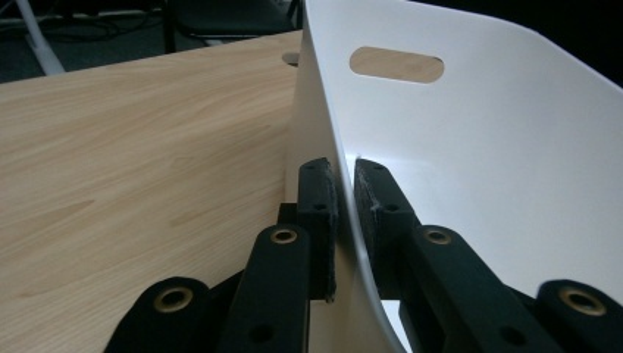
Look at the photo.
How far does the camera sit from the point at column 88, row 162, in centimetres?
26.7 centimetres
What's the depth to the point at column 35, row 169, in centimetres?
25.2 centimetres
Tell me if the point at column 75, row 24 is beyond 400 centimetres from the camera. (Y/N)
N
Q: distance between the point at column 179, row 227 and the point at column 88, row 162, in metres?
0.106 metres
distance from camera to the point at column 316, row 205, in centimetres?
8.2 centimetres
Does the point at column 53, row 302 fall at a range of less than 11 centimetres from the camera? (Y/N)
N
